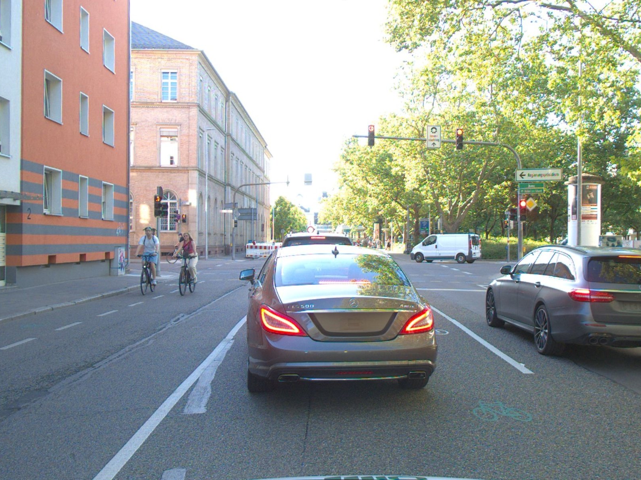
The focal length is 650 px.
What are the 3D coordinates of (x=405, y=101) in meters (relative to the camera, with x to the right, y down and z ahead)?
(6.30, -9.84, 47.68)

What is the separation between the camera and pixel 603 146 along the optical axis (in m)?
46.8

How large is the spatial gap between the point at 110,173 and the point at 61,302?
10.5 metres

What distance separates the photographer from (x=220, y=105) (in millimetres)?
53920

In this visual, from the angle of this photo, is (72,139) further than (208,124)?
No

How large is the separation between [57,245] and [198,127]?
83.7 feet

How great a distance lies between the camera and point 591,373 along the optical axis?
7.62 meters

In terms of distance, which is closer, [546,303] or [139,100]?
[546,303]

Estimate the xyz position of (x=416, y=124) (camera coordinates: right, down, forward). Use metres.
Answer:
(7.51, -8.67, 50.42)

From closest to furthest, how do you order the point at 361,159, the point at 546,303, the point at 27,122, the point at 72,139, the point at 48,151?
the point at 546,303 < the point at 27,122 < the point at 48,151 < the point at 72,139 < the point at 361,159

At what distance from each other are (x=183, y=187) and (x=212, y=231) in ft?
21.6

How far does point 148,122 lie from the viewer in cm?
4450

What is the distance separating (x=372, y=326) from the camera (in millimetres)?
5768

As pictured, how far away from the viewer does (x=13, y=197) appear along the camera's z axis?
1687cm

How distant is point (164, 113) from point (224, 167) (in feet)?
39.7

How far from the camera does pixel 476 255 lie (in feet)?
141

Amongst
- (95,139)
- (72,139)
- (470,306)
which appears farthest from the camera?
(95,139)

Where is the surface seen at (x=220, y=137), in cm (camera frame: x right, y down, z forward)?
(-830, -812, 5416)

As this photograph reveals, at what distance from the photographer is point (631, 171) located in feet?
58.6

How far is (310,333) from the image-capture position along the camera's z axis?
572 centimetres

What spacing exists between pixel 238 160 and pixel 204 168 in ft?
51.5

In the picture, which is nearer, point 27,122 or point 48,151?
point 27,122

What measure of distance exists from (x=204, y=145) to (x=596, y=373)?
4197cm
